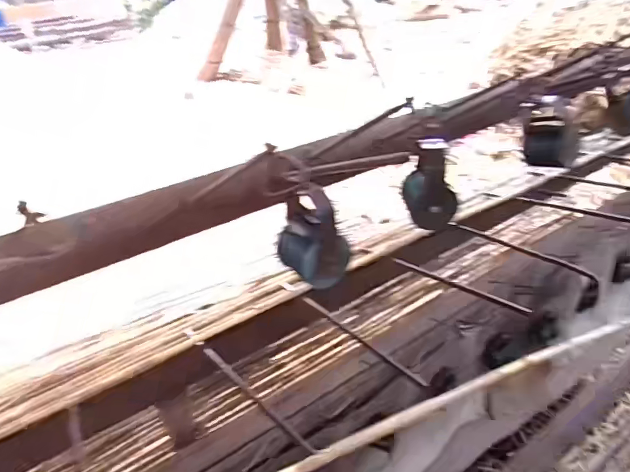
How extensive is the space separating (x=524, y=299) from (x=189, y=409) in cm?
62.6

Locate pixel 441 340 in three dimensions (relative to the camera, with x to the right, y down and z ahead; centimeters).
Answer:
(21.0, 17.3, 72.8)

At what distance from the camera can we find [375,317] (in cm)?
94.2

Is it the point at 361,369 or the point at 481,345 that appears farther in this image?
the point at 481,345

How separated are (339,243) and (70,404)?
0.392 meters

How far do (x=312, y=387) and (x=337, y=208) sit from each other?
1.691 feet

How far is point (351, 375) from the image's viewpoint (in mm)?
659

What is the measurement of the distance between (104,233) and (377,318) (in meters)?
0.596

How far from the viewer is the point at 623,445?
1324 millimetres

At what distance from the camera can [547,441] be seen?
1131 mm

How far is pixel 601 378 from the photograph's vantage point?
114.5cm

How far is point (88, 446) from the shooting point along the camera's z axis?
0.735 m

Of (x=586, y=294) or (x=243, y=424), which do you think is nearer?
(x=243, y=424)

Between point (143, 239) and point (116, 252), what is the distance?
1.40 inches

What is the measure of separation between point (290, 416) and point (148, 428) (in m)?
0.297

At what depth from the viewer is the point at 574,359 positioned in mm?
1060

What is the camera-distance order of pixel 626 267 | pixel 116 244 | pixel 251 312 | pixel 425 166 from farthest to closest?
pixel 626 267
pixel 251 312
pixel 116 244
pixel 425 166

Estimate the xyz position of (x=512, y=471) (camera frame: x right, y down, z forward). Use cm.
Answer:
(51.6, 61.6, 115.0)

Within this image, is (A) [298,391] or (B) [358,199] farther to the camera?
(B) [358,199]

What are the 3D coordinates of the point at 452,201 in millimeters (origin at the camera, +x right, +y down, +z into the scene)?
(122, -31, 391)

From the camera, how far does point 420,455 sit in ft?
2.707

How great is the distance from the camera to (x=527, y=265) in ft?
2.920

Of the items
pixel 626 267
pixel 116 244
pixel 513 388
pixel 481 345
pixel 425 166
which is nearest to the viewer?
pixel 425 166
